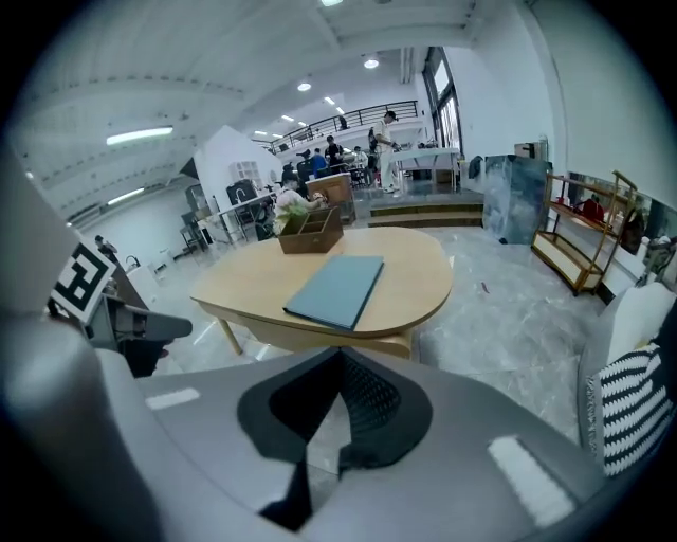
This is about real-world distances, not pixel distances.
[request] Please determine how far apart the spot at pixel column 219, row 173 and the spot at pixel column 408, row 318 are.
[reply] roughly 4.87 meters
[request] Assess if the spot at pixel column 242, row 236 is at a larger distance from the camera than the spot at pixel column 471, row 357.
[reply] yes
[request] Give me the depth of the spot at pixel column 253, row 278.
[reply] roughly 0.46 meters
[request] Work out how far the spot at pixel column 444, row 244 is from the spot at pixel column 471, row 357.
[reply] roughly 1.10 meters
